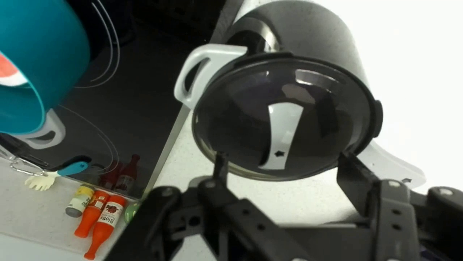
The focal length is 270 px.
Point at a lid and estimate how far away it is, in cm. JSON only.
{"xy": [283, 111], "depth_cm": 14.3}
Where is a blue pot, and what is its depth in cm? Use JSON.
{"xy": [44, 42], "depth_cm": 18.4}
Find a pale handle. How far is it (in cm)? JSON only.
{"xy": [216, 54], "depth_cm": 14.4}
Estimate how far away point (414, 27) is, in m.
0.192
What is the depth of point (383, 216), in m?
0.092
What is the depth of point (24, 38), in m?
0.171
